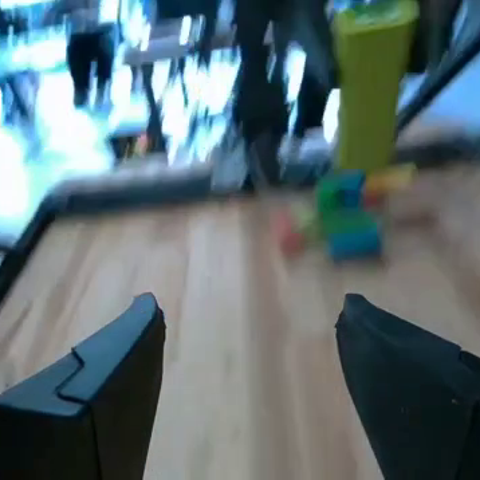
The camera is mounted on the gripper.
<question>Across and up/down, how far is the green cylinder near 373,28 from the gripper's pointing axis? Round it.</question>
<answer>0.05 meters right, then 0.07 meters up</answer>
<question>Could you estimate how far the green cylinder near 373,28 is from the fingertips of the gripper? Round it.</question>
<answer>0.11 meters</answer>
